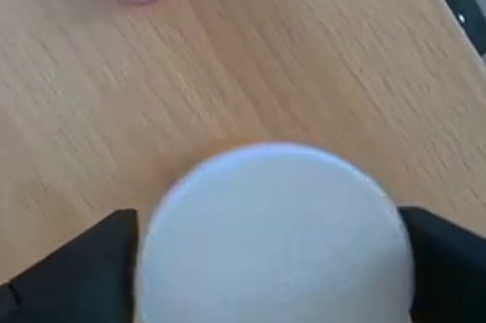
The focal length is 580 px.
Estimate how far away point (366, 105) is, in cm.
15.9
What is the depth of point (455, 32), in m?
0.16
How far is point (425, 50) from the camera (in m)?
0.16
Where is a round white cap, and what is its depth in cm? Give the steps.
Location: (274, 276)
Edge pixels: (138, 280), (412, 280)
Span in pixels = 412 - 138 = 274 px
Real span: about 4.4 cm
Depth = focal length * real span / span in pixels = 580 * 4.4 / 274 = 9.3 cm
